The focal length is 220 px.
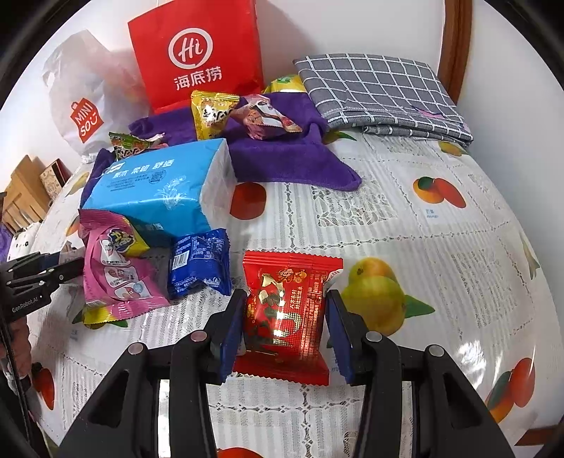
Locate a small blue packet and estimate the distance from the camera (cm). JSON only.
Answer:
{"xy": [200, 264], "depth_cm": 14.5}

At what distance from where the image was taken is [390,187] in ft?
0.70

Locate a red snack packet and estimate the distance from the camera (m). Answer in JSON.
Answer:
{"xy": [286, 314], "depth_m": 0.098}

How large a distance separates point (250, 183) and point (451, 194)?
24.4 centimetres

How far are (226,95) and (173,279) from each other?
22.9 cm

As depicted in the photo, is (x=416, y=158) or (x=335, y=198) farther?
(x=416, y=158)

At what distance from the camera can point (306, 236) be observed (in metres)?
0.18

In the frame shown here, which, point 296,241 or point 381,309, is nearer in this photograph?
point 381,309

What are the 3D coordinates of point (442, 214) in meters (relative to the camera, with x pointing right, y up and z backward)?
(0.167, 0.028, -0.189)

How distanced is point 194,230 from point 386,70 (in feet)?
1.56

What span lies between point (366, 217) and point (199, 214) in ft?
0.47

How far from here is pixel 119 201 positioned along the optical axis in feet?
0.46

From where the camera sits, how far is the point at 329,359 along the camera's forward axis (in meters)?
0.12

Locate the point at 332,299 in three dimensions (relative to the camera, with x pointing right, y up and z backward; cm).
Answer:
(2.2, -2.9, -10.0)

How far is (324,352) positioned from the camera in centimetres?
12.6

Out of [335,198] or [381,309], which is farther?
[335,198]

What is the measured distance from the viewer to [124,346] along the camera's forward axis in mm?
123

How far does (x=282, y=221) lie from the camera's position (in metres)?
0.19

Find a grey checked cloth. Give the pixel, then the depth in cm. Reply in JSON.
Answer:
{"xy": [380, 91], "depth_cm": 31.0}

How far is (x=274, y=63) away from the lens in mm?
359

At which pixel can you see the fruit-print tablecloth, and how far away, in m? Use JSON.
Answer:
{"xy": [440, 253], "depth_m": 0.162}
